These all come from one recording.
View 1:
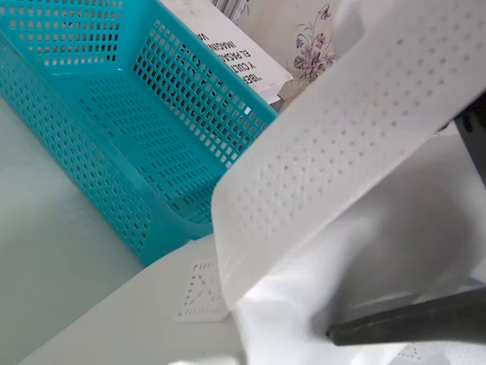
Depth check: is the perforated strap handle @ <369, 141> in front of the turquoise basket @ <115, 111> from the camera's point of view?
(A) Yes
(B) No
A
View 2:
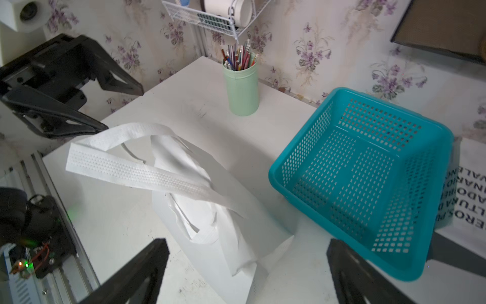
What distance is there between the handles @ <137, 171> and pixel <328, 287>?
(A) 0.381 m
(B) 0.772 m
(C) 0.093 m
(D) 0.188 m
A
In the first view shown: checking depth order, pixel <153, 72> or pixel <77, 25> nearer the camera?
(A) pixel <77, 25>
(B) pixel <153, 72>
A
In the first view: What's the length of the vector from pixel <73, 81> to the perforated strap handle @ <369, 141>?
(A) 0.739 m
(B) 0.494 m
B
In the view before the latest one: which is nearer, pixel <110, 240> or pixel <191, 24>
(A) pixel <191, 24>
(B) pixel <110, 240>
B
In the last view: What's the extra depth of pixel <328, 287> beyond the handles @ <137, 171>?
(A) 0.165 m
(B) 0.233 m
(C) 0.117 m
A
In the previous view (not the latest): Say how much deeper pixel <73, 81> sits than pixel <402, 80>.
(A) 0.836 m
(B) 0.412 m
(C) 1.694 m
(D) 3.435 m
B
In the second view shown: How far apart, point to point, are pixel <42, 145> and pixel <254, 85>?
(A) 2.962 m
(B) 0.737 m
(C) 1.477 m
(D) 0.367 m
B
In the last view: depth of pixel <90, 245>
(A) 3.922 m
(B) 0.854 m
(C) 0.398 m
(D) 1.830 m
C
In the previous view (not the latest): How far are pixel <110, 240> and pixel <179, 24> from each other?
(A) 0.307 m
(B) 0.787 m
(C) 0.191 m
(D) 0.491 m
A
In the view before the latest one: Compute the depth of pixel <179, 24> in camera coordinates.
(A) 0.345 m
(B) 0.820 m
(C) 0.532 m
C
